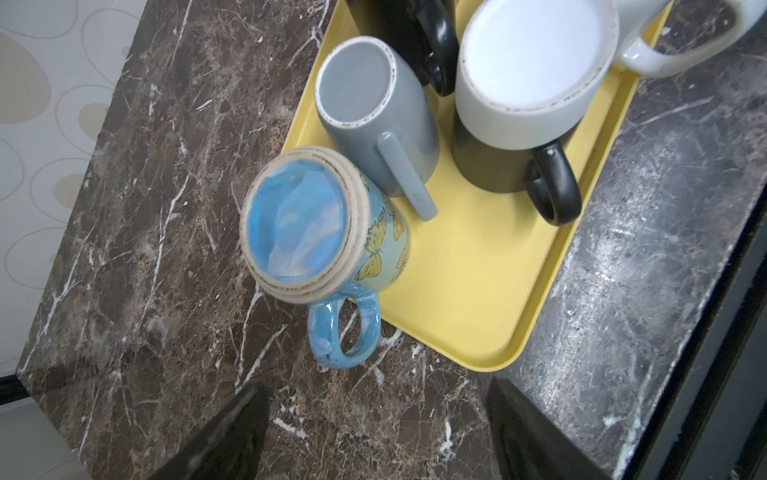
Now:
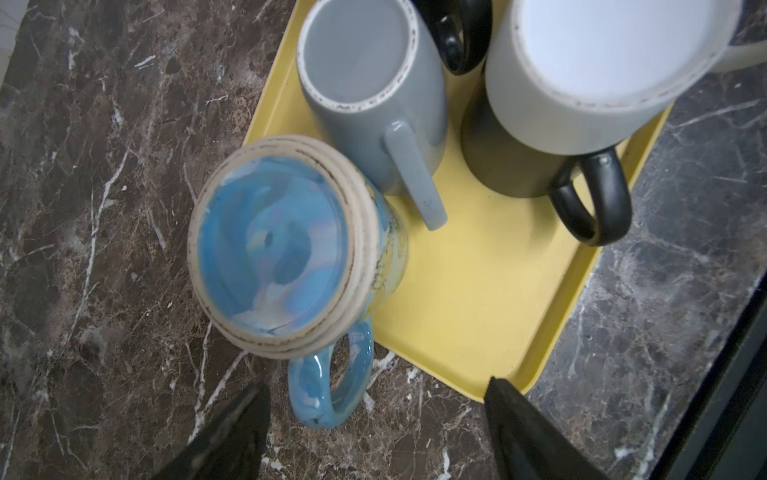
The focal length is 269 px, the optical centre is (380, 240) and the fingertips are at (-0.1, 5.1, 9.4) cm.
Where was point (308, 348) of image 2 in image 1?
[320, 292]
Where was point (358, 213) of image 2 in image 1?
[354, 194]
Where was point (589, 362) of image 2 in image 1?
[573, 335]
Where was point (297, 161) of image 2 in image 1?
[313, 162]
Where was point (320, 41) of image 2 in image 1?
[331, 80]
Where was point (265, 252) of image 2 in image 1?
[291, 227]
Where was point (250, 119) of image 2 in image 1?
[282, 143]
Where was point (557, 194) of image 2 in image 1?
[532, 187]
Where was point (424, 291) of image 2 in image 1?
[425, 276]
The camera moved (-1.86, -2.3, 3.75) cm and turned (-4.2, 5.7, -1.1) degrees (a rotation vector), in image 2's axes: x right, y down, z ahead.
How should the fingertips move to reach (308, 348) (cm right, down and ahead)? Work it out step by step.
Match in image 1: (320, 292)
Lens distortion: small
With the camera's turn undone = (320, 292) rotated by (4.2, -5.7, 1.1) degrees = (291, 271)
Shift in y = 271 - 348 = -77 px
Pixels from centre = 271 - 240 = 31 px
Depth = (focal length × move down - pixels from centre × move ahead) / shift = (269 × (-2.3) - 31 × 3.75) / (-77) = (-618.7 - 116.25) / (-77) = -734.95 / (-77) = 9.5 cm
Right of the camera ≈ -2.5 cm
Down from the camera ≈ 3.6 cm
From the fingertips = (right, down, depth) - fingertips = (-2.5, 3.6, 9.5) - (-0.1, 5.1, 9.4) = (-2.4, -1.5, 0.1) cm
Between the fingers? maybe
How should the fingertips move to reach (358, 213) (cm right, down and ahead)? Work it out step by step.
Match in image 1: (354, 194)
Lens distortion: small
With the camera's turn undone = (354, 194) rotated by (4.2, -5.7, 1.1) degrees = (327, 172)
Shift in y = 172 - 213 = -41 px
Pixels from centre = 172 - 240 = -68 px
Depth = (focal length × move down - pixels from centre × move ahead) / shift = (269 × (-2.3) - (-68) × 3.75) / (-41) = (-618.7 - (-255)) / (-41) = -363.7 / (-41) = 8.9 cm
Right of the camera = (x - centre x) × depth / focal length = (358 - 380) × 8.9 / 269 = -0.7 cm
Down from the camera = (y - centre y) × depth / focal length = (213 - 240) × 8.9 / 269 = -0.9 cm
From the fingertips = (right, down, depth) - fingertips = (-0.7, -0.9, 8.9) - (-0.1, 5.1, 9.4) = (-0.6, -6.0, -0.5) cm
Between the fingers? no
